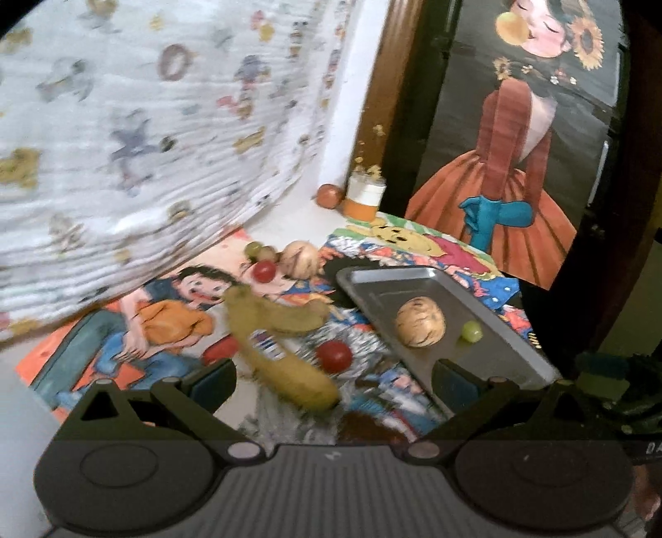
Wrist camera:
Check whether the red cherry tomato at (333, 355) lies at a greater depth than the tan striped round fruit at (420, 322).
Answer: no
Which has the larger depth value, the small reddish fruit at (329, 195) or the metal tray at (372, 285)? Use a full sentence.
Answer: Of the small reddish fruit at (329, 195) and the metal tray at (372, 285), the one farther from the camera is the small reddish fruit.
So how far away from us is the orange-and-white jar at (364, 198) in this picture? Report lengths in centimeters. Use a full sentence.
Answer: From the lens, the orange-and-white jar at (364, 198) is about 66.6 centimeters away.
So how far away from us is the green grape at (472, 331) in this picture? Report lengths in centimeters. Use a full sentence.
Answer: In camera coordinates, the green grape at (472, 331) has a depth of 35.0 centimeters.
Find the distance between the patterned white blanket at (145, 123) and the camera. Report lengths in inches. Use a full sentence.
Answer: In camera coordinates, the patterned white blanket at (145, 123) has a depth of 7.5 inches.
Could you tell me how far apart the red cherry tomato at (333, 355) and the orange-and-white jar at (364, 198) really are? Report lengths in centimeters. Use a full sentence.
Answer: The distance of the red cherry tomato at (333, 355) from the orange-and-white jar at (364, 198) is about 49.0 centimeters.
